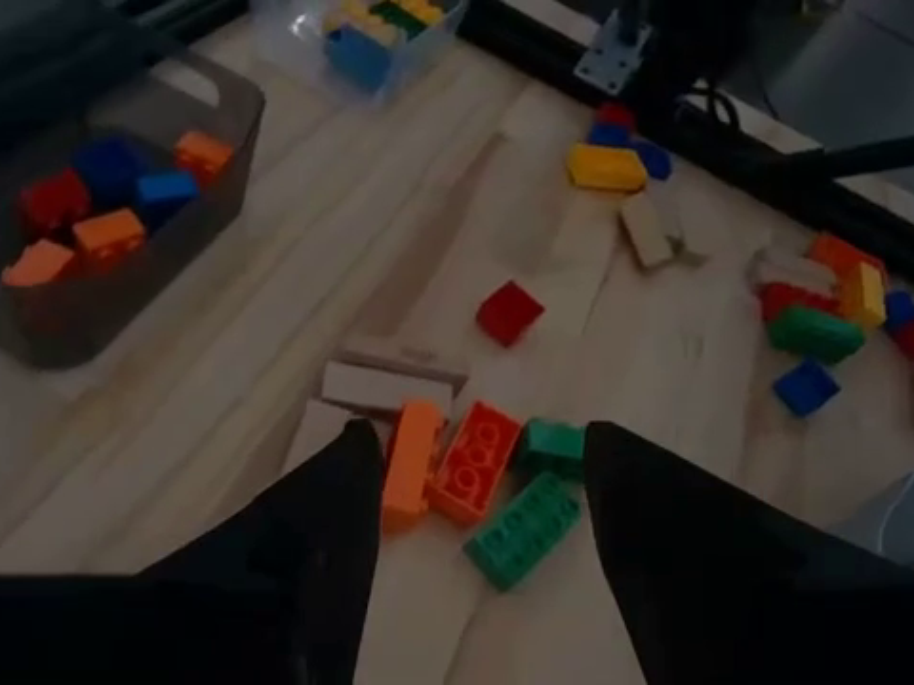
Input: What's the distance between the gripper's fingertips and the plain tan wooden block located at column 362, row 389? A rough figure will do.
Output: 0.25 m
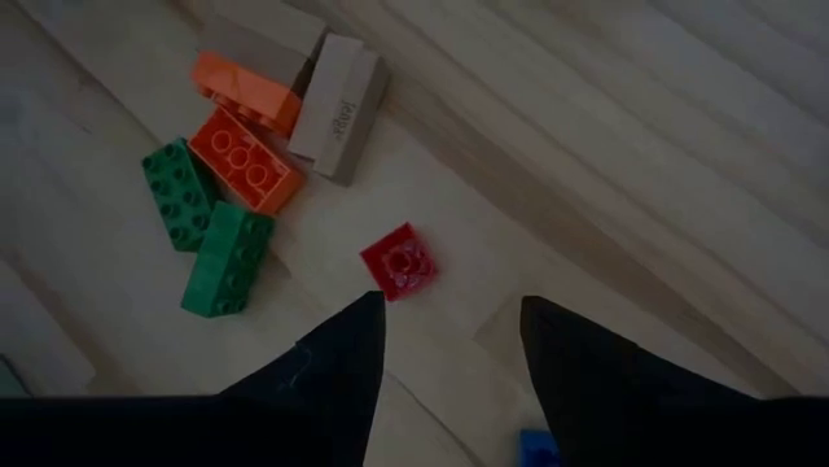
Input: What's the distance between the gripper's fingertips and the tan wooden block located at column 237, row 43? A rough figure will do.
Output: 0.24 m
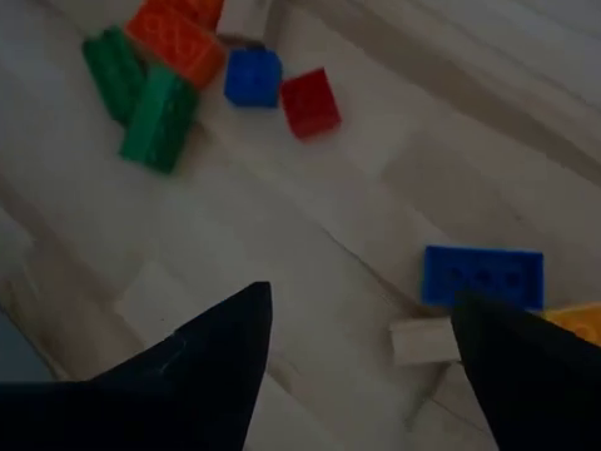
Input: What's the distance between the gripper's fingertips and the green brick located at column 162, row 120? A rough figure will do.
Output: 0.21 m
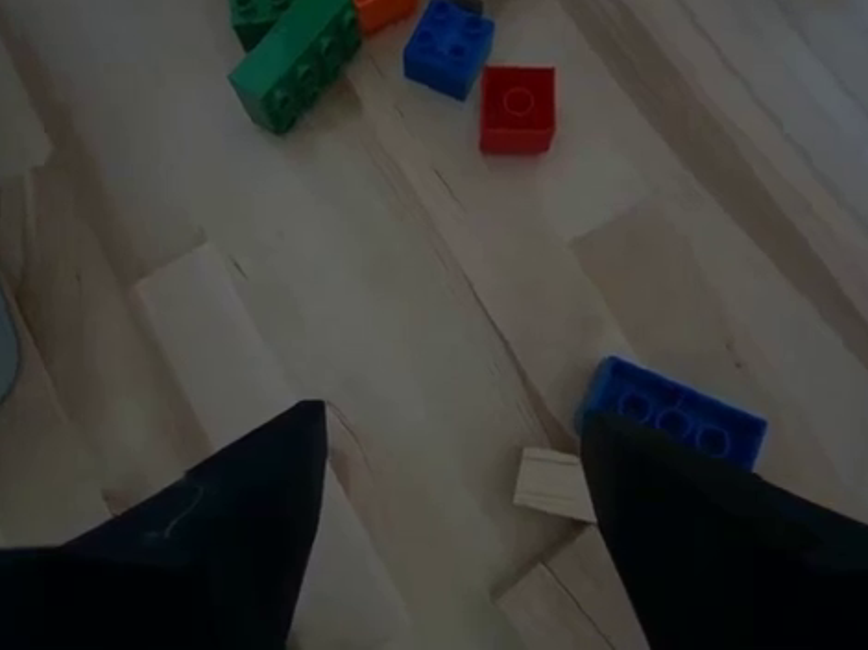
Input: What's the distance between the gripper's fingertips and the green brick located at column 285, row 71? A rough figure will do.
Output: 0.20 m
